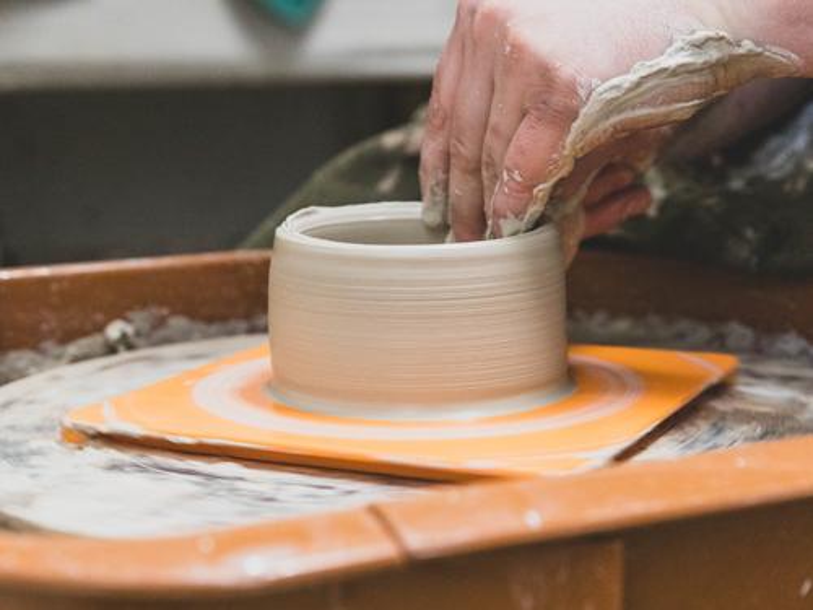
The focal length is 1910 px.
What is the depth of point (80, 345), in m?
1.110
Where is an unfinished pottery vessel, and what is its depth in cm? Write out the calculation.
Pixel: (412, 316)
Edges: (272, 300), (565, 335)
Size in pixels = √((565 - 272)² + (335 - 300)²) = 295 px
Physical size ≈ 13.5 cm
Distance from the camera = focal length · physical size / size in pixels = 1910 · 13.5 / 295 = 87.4 cm
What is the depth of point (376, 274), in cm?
86.3
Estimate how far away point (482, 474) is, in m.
0.790
